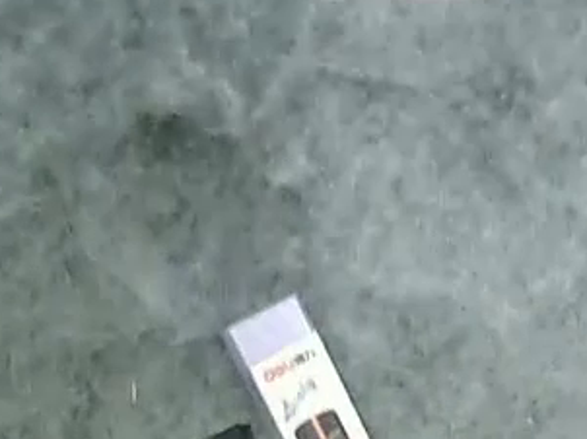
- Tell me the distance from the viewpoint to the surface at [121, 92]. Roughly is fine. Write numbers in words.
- one hundred eighty-nine millimetres
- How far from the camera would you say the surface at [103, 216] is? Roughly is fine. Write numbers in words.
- one hundred eighty-five millimetres
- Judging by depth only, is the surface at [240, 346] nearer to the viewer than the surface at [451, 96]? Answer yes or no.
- yes
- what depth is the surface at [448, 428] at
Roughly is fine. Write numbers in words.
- one hundred ninety-five millimetres
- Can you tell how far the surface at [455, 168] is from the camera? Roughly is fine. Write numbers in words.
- two hundred three millimetres
